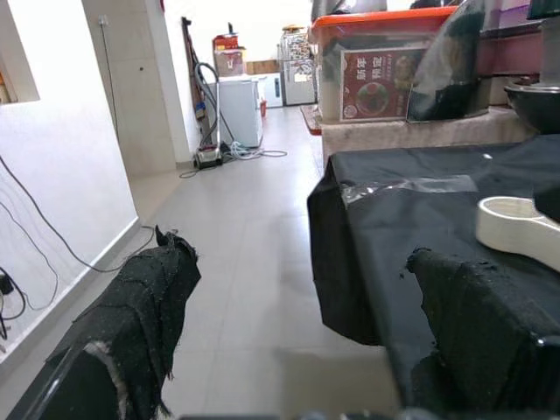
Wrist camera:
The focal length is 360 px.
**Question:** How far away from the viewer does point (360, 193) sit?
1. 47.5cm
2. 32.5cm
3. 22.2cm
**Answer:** 1

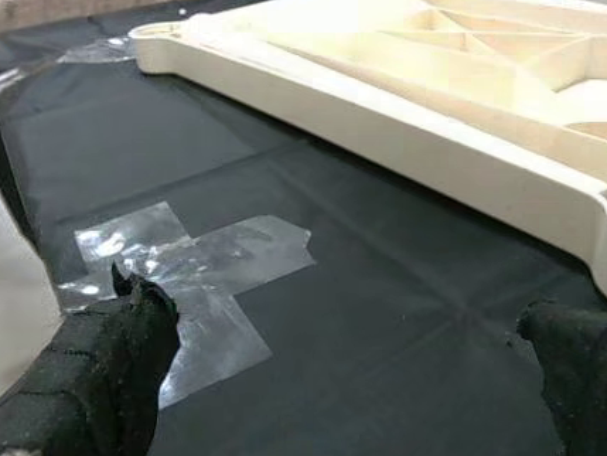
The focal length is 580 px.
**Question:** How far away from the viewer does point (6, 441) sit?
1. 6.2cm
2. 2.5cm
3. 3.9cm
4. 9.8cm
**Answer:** 1

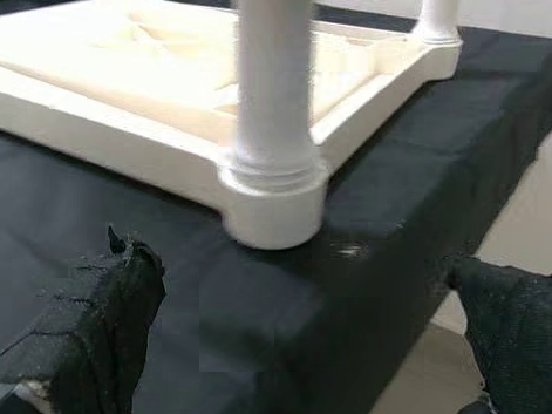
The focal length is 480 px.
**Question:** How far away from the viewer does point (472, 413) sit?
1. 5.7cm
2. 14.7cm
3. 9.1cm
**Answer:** 3

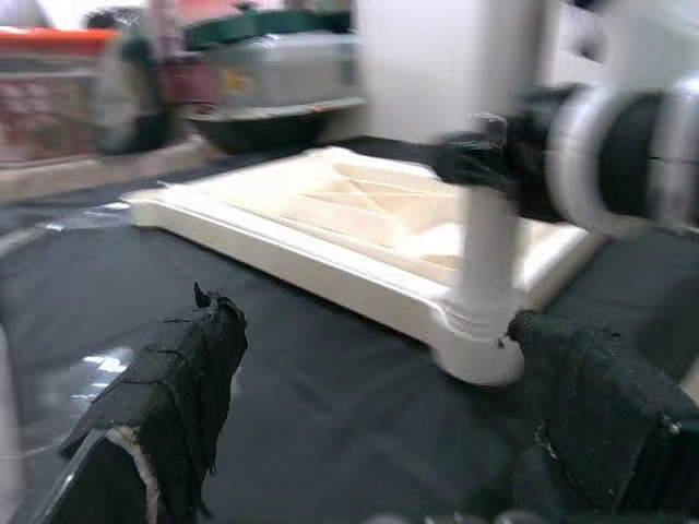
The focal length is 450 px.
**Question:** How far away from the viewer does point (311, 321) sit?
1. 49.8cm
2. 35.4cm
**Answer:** 2

